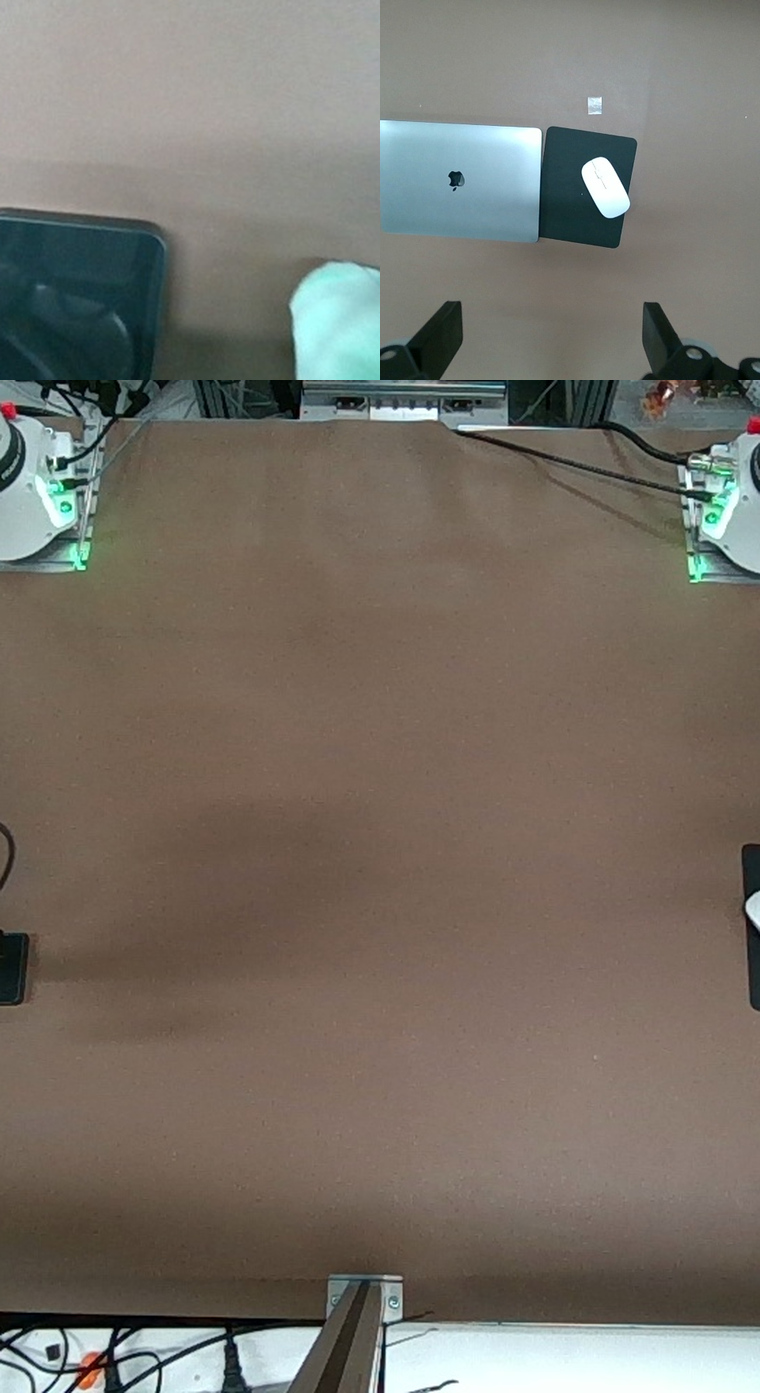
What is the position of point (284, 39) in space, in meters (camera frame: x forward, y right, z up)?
(0.259, 0.034, 0.056)

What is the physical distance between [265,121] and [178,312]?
83 millimetres

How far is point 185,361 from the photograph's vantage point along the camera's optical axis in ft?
0.923

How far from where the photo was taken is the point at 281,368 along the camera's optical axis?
0.286m

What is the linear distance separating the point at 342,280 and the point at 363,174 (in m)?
0.041

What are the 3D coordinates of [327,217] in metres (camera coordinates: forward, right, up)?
(0.275, 0.051, -0.010)

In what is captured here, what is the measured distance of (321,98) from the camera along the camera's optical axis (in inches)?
10.46

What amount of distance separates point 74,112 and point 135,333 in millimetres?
89

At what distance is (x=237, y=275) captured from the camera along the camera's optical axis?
0.276 metres

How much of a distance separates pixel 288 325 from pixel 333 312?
0.040m

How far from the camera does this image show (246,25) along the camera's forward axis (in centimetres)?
25.7

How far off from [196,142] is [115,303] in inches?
2.74

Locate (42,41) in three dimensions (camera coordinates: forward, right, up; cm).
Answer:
(24.8, -5.5, 5.6)

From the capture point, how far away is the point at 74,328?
0.855ft

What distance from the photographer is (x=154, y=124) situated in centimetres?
26.0

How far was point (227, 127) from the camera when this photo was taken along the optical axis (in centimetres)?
26.4

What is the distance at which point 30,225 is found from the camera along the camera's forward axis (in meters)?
0.252

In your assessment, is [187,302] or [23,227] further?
[187,302]

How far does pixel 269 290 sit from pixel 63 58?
0.400 feet
